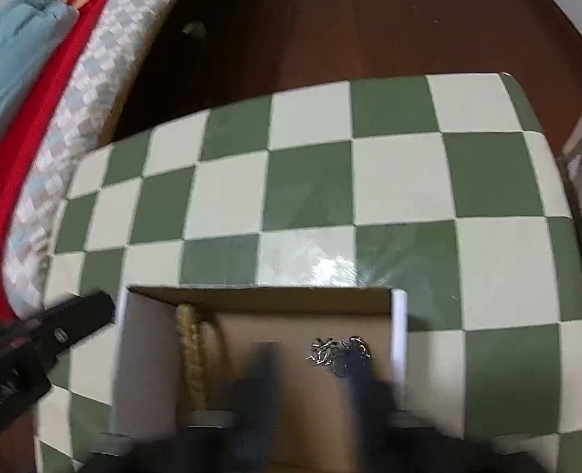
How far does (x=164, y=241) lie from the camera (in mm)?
305

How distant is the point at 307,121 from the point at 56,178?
40.6 cm

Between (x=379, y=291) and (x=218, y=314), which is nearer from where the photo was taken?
(x=379, y=291)

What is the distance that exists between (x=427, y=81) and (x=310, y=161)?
137 millimetres

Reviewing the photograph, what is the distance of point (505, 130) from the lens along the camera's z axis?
0.238m

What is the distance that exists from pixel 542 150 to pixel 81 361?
0.482m

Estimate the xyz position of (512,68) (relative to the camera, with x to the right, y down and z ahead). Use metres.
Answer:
(0.621, -0.500, 0.742)

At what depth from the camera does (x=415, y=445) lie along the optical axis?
0.067m

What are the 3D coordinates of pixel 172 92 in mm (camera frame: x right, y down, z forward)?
(-434, -529, 1117)

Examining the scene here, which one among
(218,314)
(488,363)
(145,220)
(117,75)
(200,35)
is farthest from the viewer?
(200,35)

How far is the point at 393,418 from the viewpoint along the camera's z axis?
79mm

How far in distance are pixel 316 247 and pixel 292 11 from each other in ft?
3.980

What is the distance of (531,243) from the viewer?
20.2 centimetres

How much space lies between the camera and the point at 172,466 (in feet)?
0.198

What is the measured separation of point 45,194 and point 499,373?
590 mm

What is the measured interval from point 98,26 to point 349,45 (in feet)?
2.359

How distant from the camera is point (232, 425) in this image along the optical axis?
80mm

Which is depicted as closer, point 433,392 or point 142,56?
point 433,392

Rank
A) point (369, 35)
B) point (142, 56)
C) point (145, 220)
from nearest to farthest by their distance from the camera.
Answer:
point (145, 220)
point (142, 56)
point (369, 35)

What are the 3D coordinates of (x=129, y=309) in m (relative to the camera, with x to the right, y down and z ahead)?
(-0.111, 0.048, 0.212)

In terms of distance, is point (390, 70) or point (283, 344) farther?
point (390, 70)

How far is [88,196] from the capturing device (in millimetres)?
376

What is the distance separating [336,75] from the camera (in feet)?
2.957
